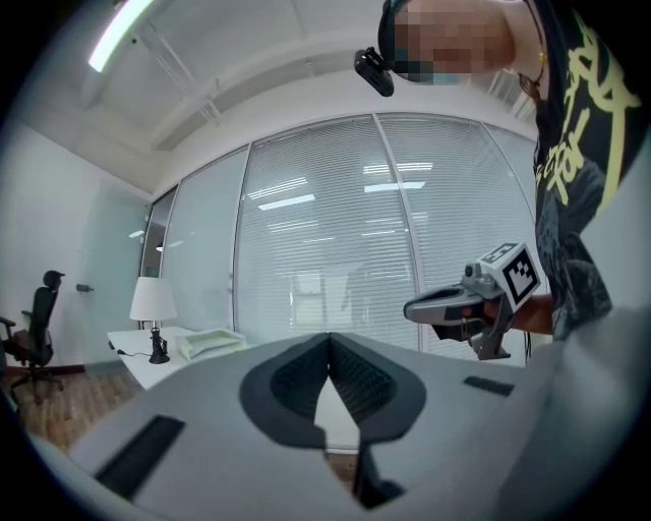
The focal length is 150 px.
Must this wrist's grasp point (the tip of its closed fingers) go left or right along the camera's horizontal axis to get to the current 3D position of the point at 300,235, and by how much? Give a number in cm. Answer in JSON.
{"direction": "left", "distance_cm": 15.9}

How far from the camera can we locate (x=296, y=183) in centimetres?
100.6

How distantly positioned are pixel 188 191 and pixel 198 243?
0.86m

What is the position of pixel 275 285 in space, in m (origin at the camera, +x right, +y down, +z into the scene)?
(-0.299, 0.157, 0.876)

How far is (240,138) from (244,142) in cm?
15.4

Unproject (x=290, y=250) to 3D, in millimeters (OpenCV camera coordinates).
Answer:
(-211, -49, 902)

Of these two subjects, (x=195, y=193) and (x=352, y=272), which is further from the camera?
(x=195, y=193)

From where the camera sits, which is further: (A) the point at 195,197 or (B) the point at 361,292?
(A) the point at 195,197

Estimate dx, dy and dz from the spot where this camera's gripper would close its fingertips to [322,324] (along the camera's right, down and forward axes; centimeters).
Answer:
(-2.2, 29.2, 66.5)

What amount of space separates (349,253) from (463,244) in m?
0.67

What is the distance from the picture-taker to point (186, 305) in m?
0.99

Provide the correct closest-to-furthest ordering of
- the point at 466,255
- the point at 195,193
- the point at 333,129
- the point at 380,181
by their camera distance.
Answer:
1. the point at 466,255
2. the point at 380,181
3. the point at 333,129
4. the point at 195,193

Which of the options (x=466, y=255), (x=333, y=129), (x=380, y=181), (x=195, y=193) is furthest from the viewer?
(x=195, y=193)

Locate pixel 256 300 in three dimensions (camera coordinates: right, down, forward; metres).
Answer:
(-0.423, 0.257, 0.880)

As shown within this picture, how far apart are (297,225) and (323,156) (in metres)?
0.58

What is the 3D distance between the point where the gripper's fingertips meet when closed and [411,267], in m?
0.78

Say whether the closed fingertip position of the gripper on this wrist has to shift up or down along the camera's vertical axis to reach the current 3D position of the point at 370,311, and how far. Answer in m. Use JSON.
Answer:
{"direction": "down", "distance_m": 0.218}

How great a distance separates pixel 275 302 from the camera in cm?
85.3

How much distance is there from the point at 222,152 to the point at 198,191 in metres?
0.53

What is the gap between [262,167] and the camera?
1.12 meters

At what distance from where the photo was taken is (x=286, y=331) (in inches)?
31.51

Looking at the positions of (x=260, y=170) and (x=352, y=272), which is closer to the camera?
(x=352, y=272)

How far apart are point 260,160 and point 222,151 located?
0.74m

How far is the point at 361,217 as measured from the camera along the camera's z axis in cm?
85.6

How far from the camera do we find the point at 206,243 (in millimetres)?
1070

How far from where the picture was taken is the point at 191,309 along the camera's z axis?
96.9cm

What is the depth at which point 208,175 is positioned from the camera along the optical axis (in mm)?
1308
